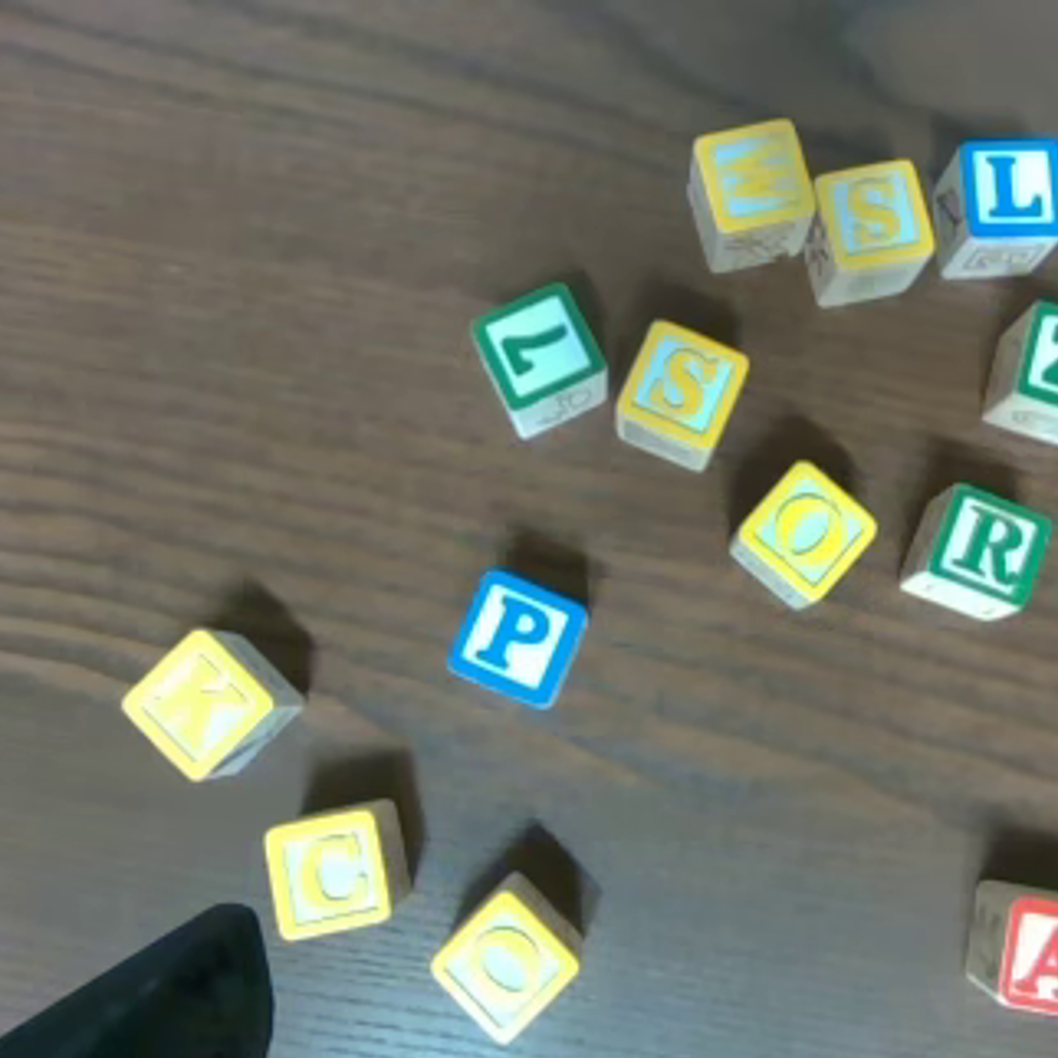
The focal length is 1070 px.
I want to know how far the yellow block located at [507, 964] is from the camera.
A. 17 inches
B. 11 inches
B. 11 inches
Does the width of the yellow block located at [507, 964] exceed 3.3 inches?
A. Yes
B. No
B. No
